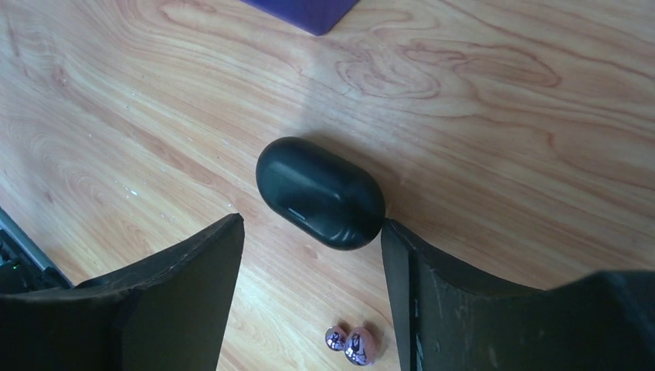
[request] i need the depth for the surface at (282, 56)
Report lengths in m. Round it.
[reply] Close to 0.16 m.
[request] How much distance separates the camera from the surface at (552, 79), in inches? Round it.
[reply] The depth is 4 in.
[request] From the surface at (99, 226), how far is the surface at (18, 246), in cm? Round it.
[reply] It's about 31 cm.
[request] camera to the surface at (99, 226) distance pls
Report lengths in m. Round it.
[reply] 0.33 m, roughly.
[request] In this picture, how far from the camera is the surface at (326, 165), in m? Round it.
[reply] It's roughly 0.14 m from the lens.
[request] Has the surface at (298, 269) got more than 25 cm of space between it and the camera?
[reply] Nope.
